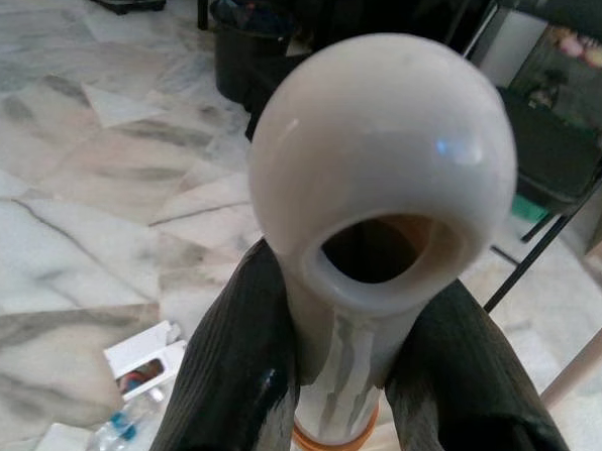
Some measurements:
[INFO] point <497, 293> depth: 101.3 centimetres
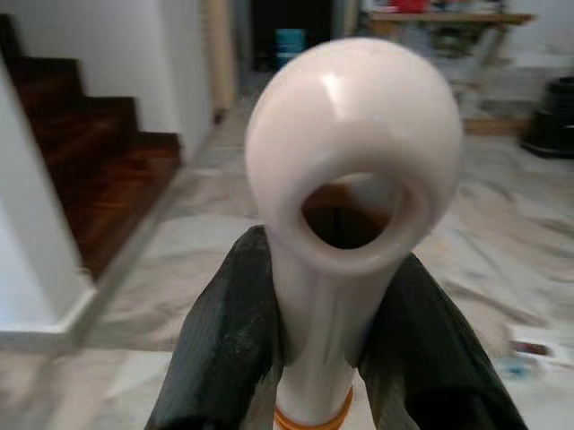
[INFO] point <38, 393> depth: 86.1 centimetres
